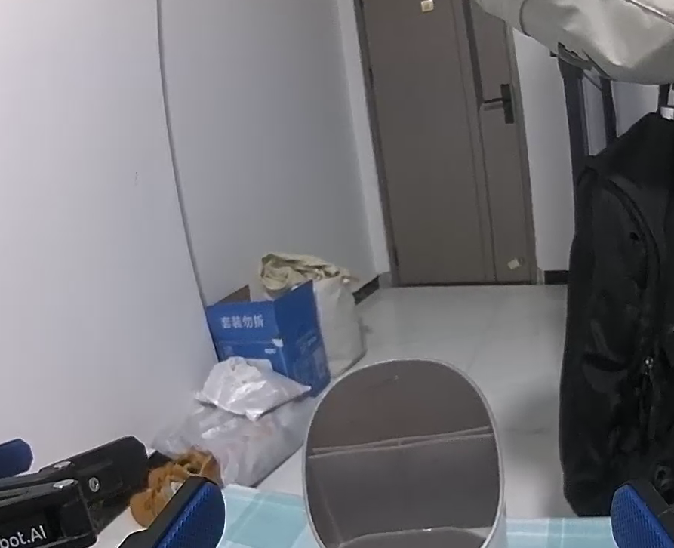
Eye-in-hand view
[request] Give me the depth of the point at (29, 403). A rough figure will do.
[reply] The depth is 36 inches.
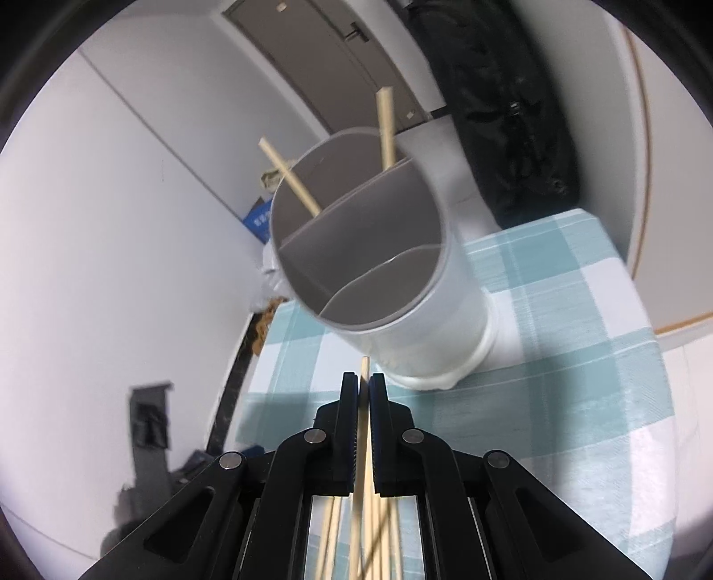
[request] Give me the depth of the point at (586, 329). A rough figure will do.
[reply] The depth is 6 inches.
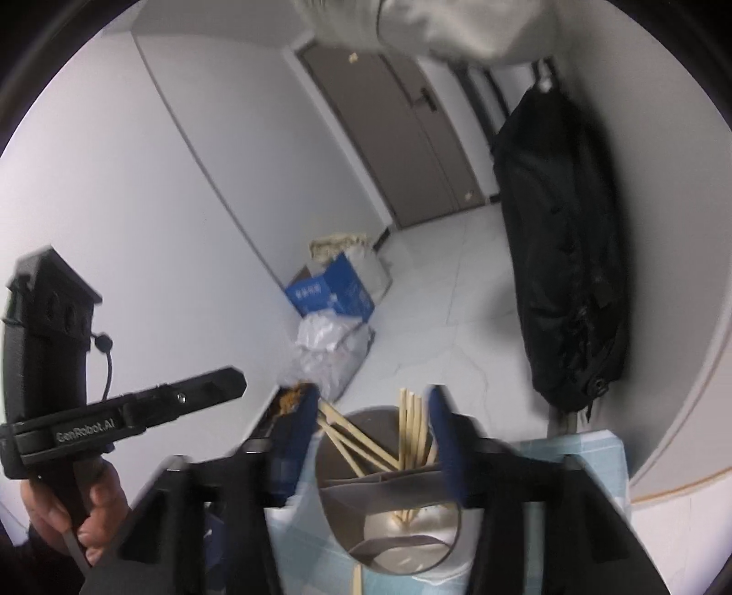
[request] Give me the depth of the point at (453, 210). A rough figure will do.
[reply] The depth is 87 inches.
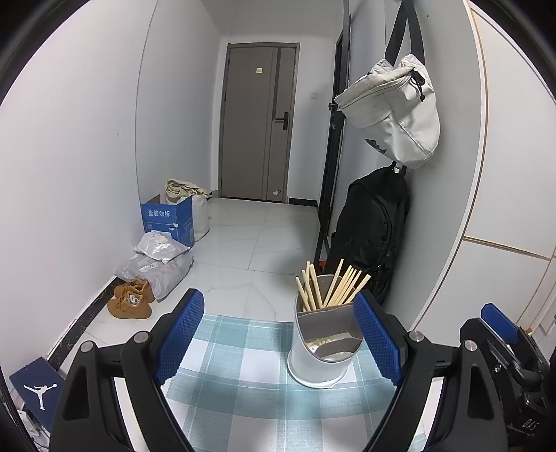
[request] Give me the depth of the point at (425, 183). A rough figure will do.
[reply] The depth is 16 inches.
